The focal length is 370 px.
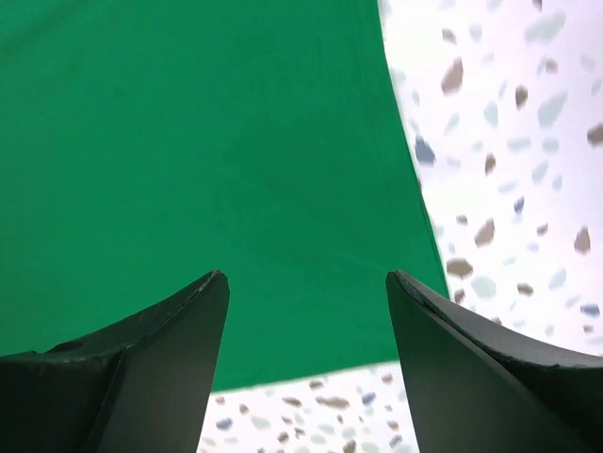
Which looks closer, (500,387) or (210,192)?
(500,387)

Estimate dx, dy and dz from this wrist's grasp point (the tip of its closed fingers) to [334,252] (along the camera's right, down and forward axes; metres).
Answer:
(0.023, -0.002, 0.154)

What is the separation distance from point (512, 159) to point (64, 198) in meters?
0.355

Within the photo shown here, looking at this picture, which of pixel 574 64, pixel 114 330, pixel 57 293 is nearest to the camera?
pixel 114 330

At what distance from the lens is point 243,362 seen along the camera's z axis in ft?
1.132

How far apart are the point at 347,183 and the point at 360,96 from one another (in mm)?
63

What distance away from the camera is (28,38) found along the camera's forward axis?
267mm

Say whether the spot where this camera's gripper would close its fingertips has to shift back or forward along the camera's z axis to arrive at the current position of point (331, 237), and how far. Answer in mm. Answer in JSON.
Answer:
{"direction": "forward", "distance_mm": 150}

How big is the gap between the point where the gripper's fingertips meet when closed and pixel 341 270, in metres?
0.162

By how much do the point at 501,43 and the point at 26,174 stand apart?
37.4cm

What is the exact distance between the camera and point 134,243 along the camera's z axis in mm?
314

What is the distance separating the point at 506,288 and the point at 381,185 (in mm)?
137

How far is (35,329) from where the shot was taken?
0.350 metres

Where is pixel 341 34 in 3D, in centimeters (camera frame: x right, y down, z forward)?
(2.2, -13.5, 25.2)

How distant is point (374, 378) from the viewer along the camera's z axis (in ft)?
1.121

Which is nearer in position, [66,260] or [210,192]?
[210,192]

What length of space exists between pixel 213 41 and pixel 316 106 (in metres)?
0.085

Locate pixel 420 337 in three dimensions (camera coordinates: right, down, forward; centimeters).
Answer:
(3.2, 3.0, 10.5)

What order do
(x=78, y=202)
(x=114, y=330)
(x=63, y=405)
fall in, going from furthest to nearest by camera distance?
(x=78, y=202)
(x=114, y=330)
(x=63, y=405)

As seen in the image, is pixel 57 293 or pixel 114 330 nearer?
pixel 114 330

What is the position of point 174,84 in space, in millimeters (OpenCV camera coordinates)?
(-99, -108, 270)

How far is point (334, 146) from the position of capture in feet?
0.908

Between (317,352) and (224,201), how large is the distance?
15.8cm

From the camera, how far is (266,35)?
25.6cm

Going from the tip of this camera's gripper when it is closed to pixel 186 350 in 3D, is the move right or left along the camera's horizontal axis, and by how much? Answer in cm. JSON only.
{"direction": "left", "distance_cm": 3.2}

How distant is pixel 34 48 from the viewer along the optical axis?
269 millimetres

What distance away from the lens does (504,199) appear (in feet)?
0.919
